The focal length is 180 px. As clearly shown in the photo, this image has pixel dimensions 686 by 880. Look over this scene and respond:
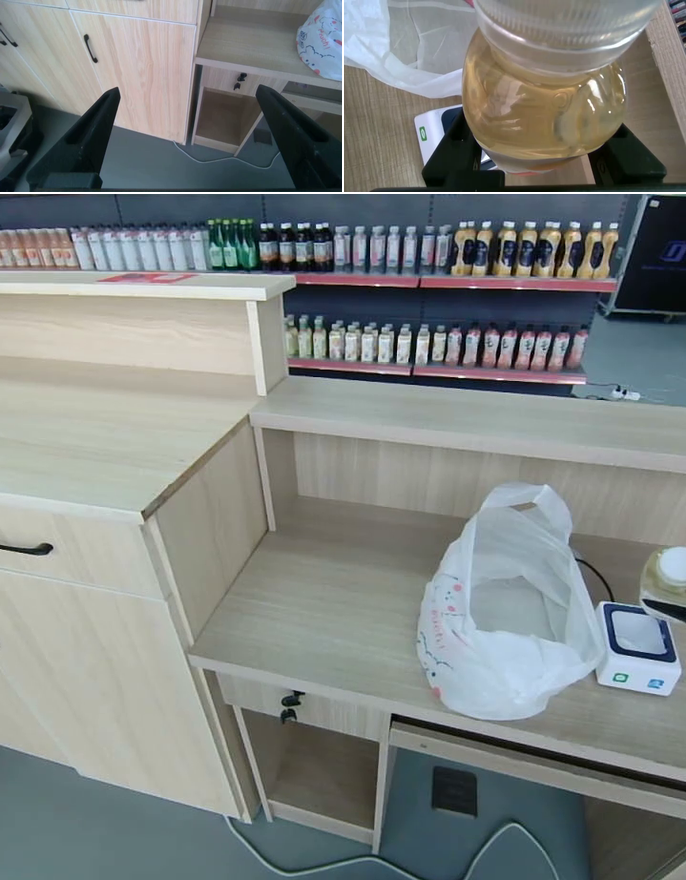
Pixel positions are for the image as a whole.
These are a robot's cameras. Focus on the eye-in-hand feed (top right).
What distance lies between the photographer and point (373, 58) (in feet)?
0.495

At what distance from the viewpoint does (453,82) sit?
0.646 ft

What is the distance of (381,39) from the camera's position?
14.7 cm

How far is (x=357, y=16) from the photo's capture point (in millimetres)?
131

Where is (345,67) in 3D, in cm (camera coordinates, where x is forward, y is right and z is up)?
(18.6, -18.3, 2.9)

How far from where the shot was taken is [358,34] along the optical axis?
13.9cm

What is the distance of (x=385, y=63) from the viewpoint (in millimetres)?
157

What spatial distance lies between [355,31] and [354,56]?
0.076ft

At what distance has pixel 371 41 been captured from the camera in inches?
5.68

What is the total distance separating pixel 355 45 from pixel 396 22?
0.129m

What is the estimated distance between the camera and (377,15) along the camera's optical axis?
136 millimetres

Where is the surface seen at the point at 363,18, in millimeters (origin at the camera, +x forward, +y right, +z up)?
(133, -117, 59)
